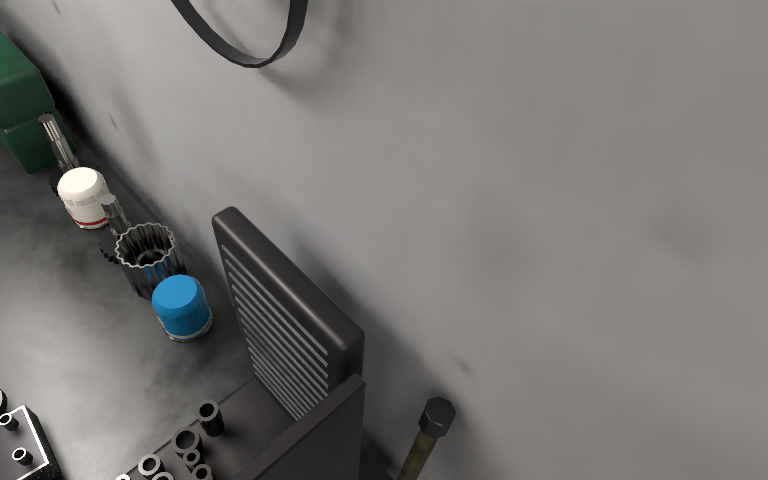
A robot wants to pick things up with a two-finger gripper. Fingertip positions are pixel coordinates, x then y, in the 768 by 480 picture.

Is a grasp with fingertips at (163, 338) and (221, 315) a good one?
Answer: No

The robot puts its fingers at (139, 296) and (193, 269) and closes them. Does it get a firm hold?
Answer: No

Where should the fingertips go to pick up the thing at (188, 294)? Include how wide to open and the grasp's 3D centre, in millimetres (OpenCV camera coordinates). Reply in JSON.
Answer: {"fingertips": [[152, 316], [210, 293]], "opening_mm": 90, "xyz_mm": [-308, 99, 891]}

